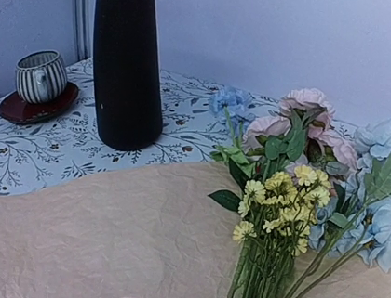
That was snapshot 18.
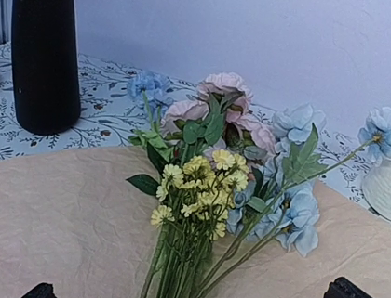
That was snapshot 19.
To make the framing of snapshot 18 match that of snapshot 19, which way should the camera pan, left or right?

right

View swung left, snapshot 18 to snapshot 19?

no

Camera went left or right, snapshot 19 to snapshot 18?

left

